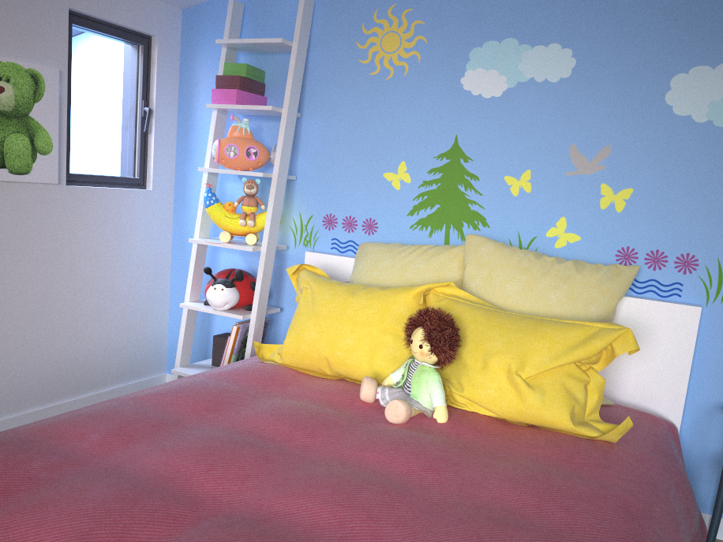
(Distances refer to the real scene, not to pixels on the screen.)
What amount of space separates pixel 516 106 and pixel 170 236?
1768 mm

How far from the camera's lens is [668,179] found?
2.45 m

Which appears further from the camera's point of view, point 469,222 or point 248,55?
point 248,55

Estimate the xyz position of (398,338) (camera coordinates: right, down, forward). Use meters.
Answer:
(0.12, 0.22, 2.23)

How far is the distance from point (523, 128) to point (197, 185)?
1.56 m

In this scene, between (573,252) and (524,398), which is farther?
(573,252)

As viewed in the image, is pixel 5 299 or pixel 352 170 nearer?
pixel 5 299

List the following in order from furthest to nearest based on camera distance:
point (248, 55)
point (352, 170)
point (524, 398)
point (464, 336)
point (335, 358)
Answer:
1. point (248, 55)
2. point (352, 170)
3. point (335, 358)
4. point (464, 336)
5. point (524, 398)

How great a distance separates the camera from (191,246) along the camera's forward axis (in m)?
3.41

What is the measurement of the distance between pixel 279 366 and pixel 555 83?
1425 millimetres

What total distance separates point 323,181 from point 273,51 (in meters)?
0.61

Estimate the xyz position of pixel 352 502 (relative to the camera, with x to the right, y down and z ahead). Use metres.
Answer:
(-0.02, 0.47, 1.39)

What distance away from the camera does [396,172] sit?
2901 mm

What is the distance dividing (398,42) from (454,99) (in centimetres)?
34

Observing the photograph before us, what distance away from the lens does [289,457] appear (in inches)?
63.8

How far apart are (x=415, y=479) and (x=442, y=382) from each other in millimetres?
579

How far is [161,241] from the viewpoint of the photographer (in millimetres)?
3395

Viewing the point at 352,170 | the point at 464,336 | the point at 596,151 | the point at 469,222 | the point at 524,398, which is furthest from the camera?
the point at 352,170

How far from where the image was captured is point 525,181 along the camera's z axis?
2.67m

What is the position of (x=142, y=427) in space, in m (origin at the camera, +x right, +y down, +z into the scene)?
(-0.54, 0.39, 1.70)

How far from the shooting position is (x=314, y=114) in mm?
3055

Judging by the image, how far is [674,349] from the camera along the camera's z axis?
2.39 meters

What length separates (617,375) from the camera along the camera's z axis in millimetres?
2478
